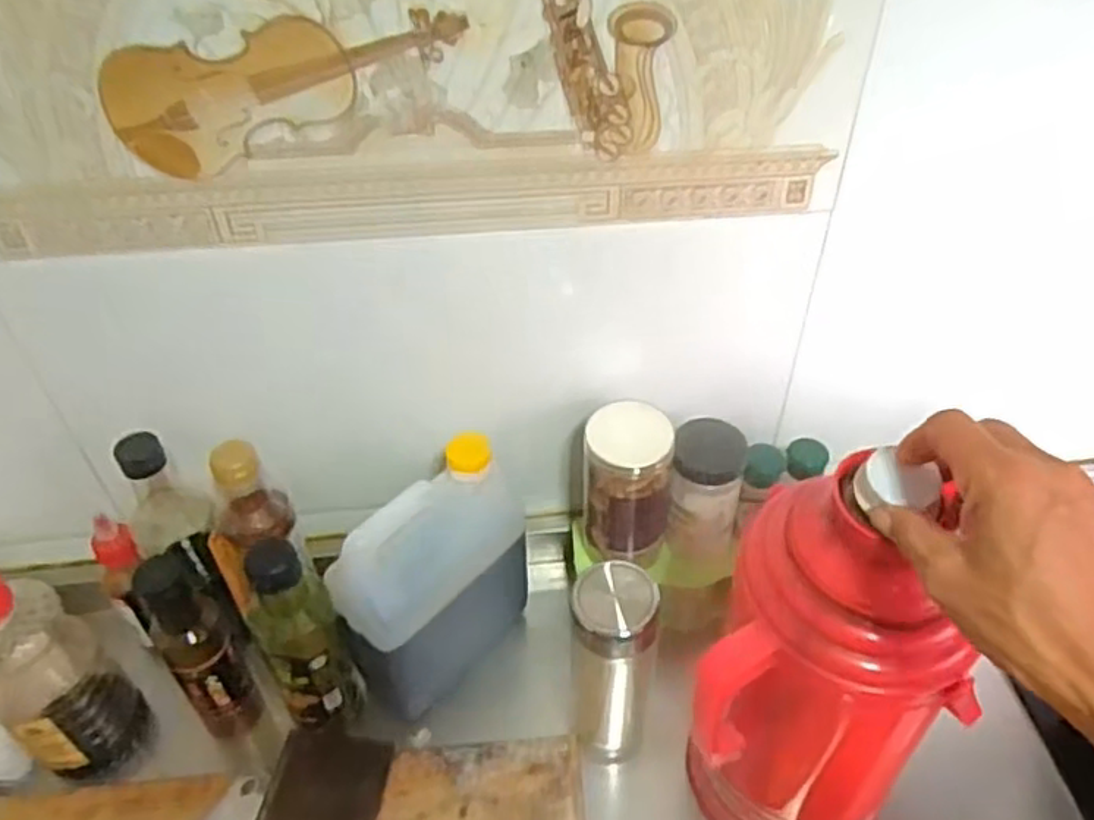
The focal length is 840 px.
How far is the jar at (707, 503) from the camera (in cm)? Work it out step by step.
Opposite edges: (715, 417), (693, 563)
True size: about 13.0 cm
Apparent size = sqrt((715 - 693)^2 + (563 - 417)^2) = 148 px
Distance = focal length * true size / apparent size = 840 * 13.0 / 148 = 73.8 cm
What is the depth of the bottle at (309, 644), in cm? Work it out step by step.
Opposite edges: (261, 540), (331, 723)
True size: about 15.0 cm
Apparent size = sqrt((331 - 261)^2 + (723 - 540)^2) = 196 px
Distance = focal length * true size / apparent size = 840 * 15.0 / 196 = 64.3 cm
